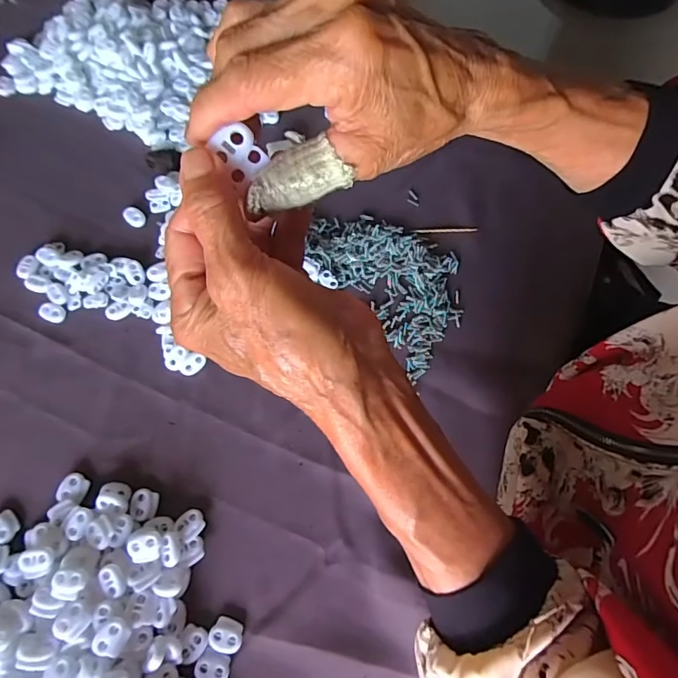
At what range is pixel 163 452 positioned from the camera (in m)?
0.357

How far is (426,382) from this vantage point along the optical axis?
386mm

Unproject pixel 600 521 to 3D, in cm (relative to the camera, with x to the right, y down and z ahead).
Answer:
(16.1, 11.2, 28.6)

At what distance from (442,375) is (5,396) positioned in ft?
1.153

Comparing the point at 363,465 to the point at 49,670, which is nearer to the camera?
the point at 363,465

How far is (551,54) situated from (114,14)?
1.382 m

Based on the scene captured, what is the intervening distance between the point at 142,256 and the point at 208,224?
28.2cm

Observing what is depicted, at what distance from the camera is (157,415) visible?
1.205 feet

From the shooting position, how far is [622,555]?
0.248 meters

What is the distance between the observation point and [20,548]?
1.066 feet

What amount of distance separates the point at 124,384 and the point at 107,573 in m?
0.139

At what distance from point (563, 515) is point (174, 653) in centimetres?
26.4

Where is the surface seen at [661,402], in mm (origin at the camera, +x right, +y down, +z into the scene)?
(202, 40, 292)

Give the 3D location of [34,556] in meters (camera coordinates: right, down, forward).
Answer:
(-0.203, 0.145, 0.310)

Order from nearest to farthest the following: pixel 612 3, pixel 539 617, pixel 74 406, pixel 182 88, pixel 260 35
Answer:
1. pixel 260 35
2. pixel 539 617
3. pixel 74 406
4. pixel 182 88
5. pixel 612 3

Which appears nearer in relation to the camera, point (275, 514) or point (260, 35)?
point (260, 35)

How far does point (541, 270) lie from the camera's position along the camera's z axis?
435 millimetres

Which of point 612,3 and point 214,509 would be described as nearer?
point 214,509

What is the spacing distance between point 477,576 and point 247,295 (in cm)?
16.0

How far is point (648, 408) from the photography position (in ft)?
0.981

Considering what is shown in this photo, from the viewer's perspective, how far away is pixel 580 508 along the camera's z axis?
0.295m

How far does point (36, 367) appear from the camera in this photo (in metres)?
0.379

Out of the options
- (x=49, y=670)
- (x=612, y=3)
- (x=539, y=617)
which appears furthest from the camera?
(x=612, y=3)
